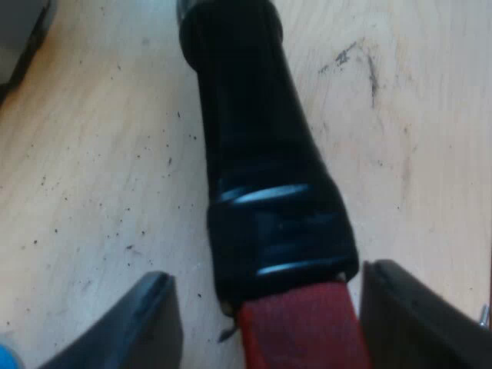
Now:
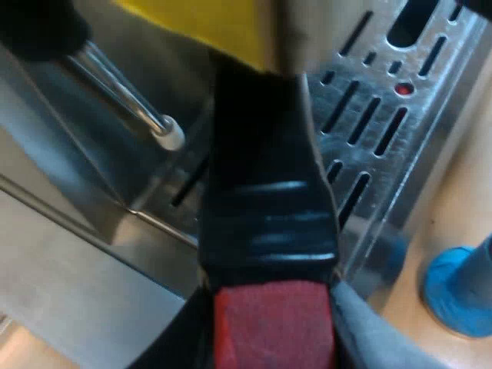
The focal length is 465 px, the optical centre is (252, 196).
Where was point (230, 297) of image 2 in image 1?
moved
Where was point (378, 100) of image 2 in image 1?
out of view
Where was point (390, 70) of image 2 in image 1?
out of view
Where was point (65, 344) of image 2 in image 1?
out of view
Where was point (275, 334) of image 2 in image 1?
moved
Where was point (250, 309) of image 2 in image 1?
moved
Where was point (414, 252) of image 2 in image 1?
out of view
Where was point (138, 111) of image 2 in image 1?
out of view
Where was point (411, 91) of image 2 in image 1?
out of view
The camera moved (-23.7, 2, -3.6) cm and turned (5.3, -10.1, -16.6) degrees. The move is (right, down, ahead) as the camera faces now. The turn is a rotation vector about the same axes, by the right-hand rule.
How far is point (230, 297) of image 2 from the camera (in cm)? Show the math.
Match in image 1: it moved, so can't triangulate
Depth ≈ 8.6 cm
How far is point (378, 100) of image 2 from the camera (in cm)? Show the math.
Match in image 1: out of view, so can't triangulate
Depth ≈ 26.9 cm
